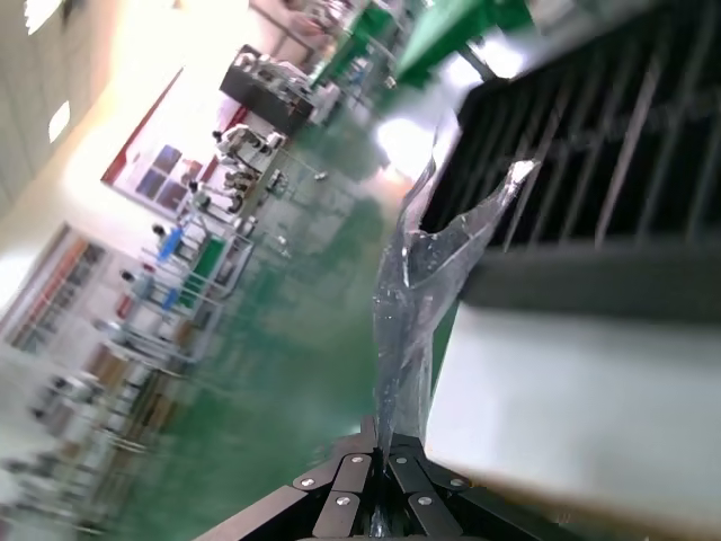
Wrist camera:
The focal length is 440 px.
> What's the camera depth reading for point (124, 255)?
709 cm
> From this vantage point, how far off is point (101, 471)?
580 cm
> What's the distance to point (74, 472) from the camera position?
584 cm
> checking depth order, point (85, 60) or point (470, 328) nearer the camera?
Point (470, 328)
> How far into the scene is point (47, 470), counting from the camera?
576 cm
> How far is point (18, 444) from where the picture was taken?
613 cm
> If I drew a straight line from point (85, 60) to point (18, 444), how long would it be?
549 cm
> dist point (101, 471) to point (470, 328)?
676 cm
